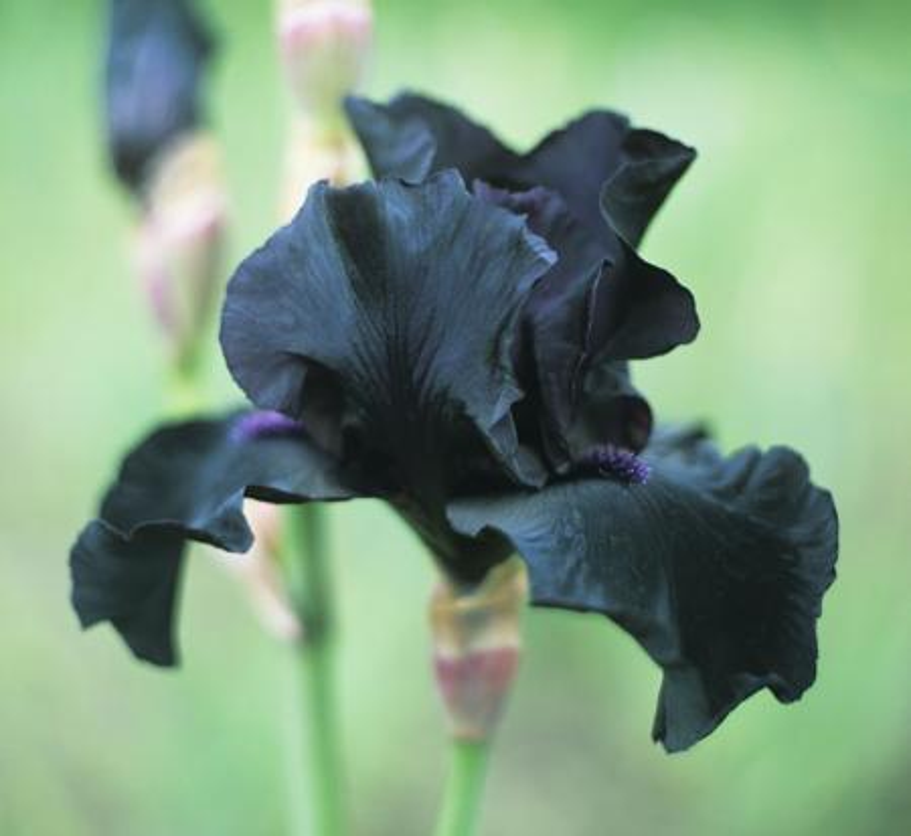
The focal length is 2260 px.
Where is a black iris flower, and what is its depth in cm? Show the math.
Pixel: (486, 411)
Edges: (225, 308), (833, 539)
Size in pixels = sqrt((833 - 225)^2 + (539 - 308)^2) = 650 px
True size ≈ 10.7 cm
Distance from the camera = focal length * true size / size in pixels = 2260 * 10.7 / 650 = 37.2 cm
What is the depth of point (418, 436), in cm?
37.1
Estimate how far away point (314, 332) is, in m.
0.37
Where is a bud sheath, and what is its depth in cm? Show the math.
Pixel: (478, 648)
Edges: (464, 739), (492, 569)
Size in pixels = sqrt((492 - 464)^2 + (739 - 569)^2) = 172 px
True size ≈ 3.1 cm
Distance from the camera = focal length * true size / size in pixels = 2260 * 3.1 / 172 = 40.7 cm
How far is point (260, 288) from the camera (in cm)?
36.9
